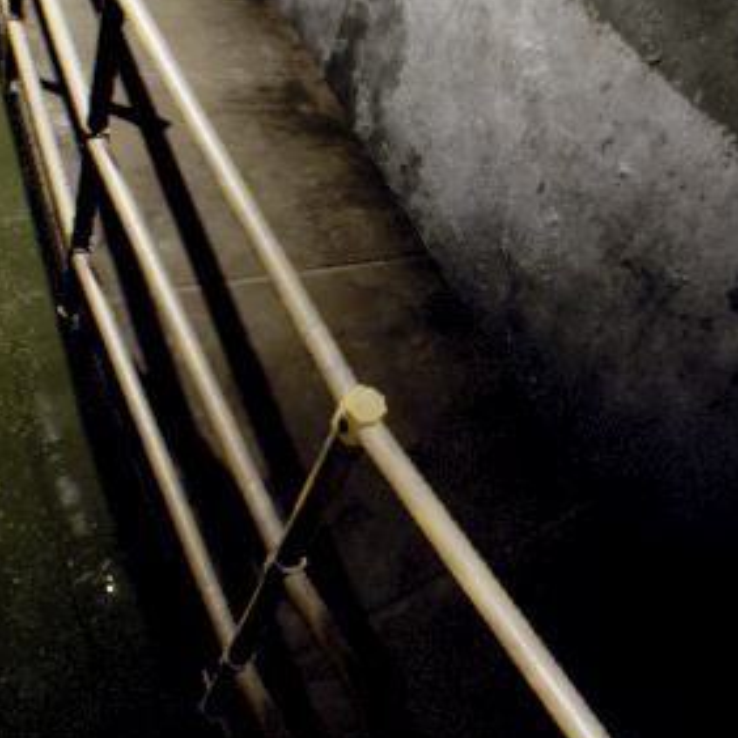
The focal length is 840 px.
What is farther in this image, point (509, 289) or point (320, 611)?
point (509, 289)

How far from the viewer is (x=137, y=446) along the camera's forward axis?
8.76 feet

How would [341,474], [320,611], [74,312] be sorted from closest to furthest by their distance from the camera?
[341,474] → [320,611] → [74,312]

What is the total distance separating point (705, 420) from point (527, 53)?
4.43 ft

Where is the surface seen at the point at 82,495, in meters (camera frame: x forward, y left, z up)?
(3.48, 1.05, -0.43)

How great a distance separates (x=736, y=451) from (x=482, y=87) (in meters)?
1.55

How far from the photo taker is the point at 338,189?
143 inches

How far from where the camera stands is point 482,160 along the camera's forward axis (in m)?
3.09

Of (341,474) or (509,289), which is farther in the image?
(509,289)

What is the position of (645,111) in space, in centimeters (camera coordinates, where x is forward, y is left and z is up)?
(238, -84, 78)

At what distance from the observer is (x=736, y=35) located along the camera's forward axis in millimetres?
2029

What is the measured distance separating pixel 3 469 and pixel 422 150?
205 centimetres

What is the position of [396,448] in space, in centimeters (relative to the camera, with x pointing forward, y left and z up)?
(137, -5, -11)

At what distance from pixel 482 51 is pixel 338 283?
1.05 metres

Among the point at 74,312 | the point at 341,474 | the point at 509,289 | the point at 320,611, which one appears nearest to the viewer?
the point at 341,474

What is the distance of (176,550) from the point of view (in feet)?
8.29

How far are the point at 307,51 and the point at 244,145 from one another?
3.03 ft

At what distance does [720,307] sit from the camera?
7.73 ft

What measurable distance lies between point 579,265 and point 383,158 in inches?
50.8

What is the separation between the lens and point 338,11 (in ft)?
12.6

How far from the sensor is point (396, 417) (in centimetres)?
299

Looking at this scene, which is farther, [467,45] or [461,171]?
[461,171]

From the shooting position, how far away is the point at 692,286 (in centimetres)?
242
